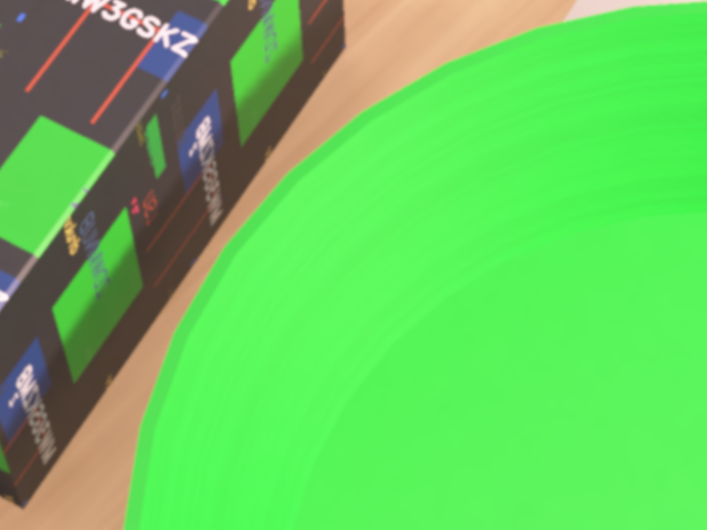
Operator: Tell me the distance between the camera and point (653,364). A rough figure will do.
Robot: around 49 centimetres
Operator: What's the z-distance of point (219,412) from the camera? A rough figure will do.
Robot: around 46 centimetres
Operator: I'd like the distance from the camera to point (251,80). A rough figure will do.
Robot: around 49 centimetres
Operator: How far is point (477,154) located from point (605,240)? A rough figure will do.
Robot: around 4 centimetres
Operator: What is the distance between point (653,364) and point (251,80), measured point to point? A rough figure will do.
Robot: around 10 centimetres
Operator: camera to point (422,417) distance pls
A rough figure will do.
Robot: around 49 centimetres
